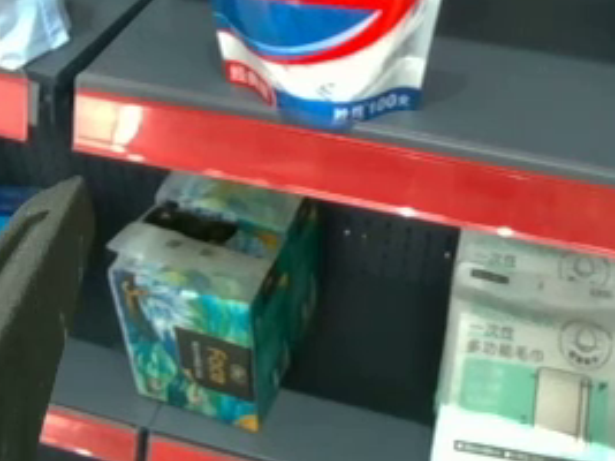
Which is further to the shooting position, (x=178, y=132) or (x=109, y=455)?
(x=109, y=455)

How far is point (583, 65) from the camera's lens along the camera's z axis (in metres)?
0.509

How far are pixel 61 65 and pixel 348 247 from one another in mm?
454

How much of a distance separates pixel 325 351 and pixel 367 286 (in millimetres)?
104

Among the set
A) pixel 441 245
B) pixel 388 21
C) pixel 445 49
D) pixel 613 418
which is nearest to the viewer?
pixel 388 21

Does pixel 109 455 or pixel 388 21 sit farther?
pixel 109 455

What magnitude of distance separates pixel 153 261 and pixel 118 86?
194 millimetres

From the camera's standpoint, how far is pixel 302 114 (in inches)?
17.45

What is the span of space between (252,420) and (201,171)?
1.073 feet

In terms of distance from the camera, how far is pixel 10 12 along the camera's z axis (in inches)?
18.03

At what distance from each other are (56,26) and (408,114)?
230 mm

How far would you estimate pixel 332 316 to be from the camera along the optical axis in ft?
2.735

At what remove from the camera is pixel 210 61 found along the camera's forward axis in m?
0.494

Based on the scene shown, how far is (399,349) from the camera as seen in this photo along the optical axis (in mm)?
807

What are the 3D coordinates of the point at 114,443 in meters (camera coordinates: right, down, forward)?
(-0.182, 0.203, 0.726)

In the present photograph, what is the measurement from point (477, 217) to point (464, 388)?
11.79 inches

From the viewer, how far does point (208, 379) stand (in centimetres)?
69.0

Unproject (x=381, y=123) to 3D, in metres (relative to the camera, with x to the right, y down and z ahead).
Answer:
(0.044, -0.062, 0.445)

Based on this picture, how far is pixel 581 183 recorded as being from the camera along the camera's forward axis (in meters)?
0.416

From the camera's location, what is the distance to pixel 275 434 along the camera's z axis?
0.721m

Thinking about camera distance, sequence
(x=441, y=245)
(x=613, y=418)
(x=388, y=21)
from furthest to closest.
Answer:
(x=441, y=245)
(x=613, y=418)
(x=388, y=21)

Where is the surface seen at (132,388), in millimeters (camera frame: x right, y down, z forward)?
(-170, 156, 753)

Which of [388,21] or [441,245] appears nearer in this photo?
[388,21]
